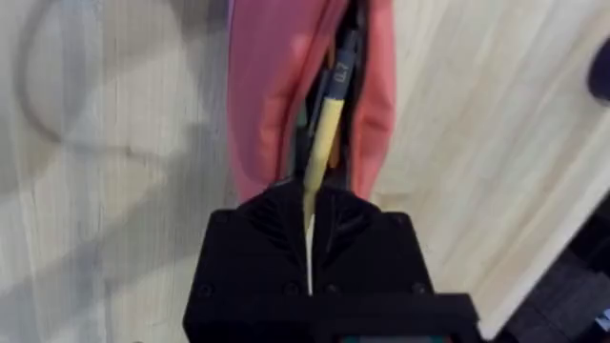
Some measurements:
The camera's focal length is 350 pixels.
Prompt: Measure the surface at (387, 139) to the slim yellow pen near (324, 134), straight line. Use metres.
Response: ~0.058 m

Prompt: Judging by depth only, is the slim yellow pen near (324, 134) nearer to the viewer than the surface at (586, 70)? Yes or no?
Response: yes

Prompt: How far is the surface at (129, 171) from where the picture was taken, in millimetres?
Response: I'd say 267 mm.

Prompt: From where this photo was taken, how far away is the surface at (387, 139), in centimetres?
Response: About 22.2 cm.

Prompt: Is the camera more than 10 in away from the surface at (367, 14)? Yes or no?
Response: no

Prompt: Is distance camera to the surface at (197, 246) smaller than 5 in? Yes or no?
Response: no

